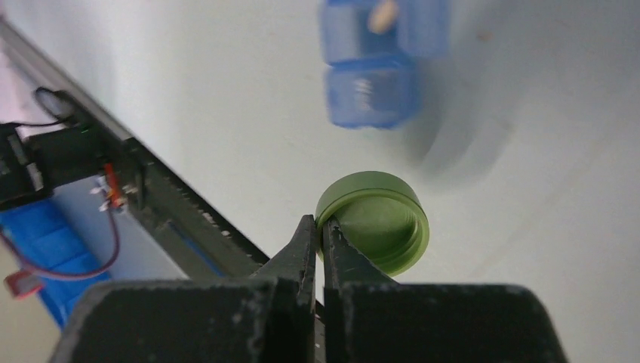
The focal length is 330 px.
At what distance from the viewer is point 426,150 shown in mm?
161

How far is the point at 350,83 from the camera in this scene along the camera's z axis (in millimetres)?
147

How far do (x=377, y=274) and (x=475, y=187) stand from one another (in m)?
0.10

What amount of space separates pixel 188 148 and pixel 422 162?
217 millimetres

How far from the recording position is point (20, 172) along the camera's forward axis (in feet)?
1.04

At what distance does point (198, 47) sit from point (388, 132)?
0.16 metres

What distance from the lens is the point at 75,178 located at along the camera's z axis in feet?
1.22

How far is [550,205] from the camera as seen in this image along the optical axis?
137 mm

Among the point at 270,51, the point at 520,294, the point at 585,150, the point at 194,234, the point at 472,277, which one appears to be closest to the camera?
the point at 520,294

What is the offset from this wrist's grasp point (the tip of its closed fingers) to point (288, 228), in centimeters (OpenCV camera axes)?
(-2.5, 1.7, 9.9)

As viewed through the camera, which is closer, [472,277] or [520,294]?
[520,294]

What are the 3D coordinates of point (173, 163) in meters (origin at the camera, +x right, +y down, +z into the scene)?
(-0.148, -0.019, 0.322)

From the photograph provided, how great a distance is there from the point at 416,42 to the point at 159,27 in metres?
0.22

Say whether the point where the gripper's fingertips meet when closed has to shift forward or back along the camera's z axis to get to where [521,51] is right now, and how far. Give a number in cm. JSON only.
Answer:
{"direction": "back", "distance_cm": 2.5}

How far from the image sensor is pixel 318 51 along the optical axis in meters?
0.18

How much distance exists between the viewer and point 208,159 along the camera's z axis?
0.922 feet

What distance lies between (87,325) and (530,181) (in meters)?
0.15

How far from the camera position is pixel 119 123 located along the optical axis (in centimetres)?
36.6

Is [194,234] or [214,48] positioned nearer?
[214,48]

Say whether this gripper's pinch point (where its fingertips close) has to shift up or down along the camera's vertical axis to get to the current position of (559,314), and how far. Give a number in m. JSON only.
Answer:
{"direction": "down", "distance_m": 0.045}

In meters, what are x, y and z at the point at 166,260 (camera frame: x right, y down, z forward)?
(-0.202, 0.100, 0.417)

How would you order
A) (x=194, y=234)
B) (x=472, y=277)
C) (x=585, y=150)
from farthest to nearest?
(x=194, y=234) > (x=472, y=277) > (x=585, y=150)

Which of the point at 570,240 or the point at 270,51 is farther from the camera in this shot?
the point at 270,51

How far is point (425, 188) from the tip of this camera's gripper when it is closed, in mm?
59

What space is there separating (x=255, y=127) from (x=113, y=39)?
0.20 m

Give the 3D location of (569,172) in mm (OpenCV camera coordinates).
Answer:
(99, -4, 129)

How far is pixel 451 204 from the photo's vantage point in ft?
0.54
